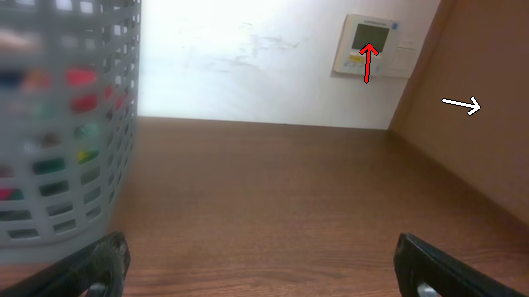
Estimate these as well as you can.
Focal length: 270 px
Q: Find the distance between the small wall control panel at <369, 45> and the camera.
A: 62.0 cm
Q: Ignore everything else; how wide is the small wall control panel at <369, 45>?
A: 12.6 cm
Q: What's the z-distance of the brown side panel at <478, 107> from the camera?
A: 54.0 cm
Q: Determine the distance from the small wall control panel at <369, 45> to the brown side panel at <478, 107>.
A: 26.0 cm
